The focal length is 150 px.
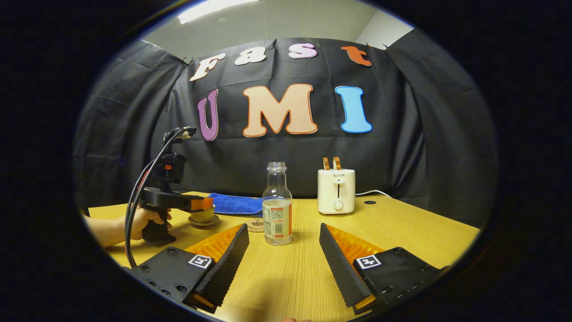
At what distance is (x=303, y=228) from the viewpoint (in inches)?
14.28

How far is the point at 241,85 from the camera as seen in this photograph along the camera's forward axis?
2.301 ft

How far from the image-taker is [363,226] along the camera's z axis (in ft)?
1.072

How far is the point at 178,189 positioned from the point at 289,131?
2.835 ft

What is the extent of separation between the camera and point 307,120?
2.140 feet

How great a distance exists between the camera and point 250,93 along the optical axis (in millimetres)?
669

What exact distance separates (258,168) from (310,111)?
16.48 inches

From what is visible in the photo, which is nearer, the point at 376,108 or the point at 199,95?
the point at 376,108

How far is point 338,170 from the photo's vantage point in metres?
0.445

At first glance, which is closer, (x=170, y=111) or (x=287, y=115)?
(x=287, y=115)

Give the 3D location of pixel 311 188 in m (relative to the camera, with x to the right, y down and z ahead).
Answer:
(0.124, 0.134, 0.694)

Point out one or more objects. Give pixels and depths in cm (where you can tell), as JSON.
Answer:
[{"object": "wooden table", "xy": [402, 228]}, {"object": "clear water bottle", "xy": [277, 205]}, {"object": "teacup", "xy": [203, 216], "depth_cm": 32.6}]

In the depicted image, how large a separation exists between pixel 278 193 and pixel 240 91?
737mm

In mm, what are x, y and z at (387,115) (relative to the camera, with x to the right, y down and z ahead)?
(546, -303, 595)

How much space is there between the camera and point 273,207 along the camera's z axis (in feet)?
0.880

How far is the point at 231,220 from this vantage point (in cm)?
41.0

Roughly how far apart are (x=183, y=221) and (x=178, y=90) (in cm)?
116.0

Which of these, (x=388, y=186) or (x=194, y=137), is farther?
(x=194, y=137)
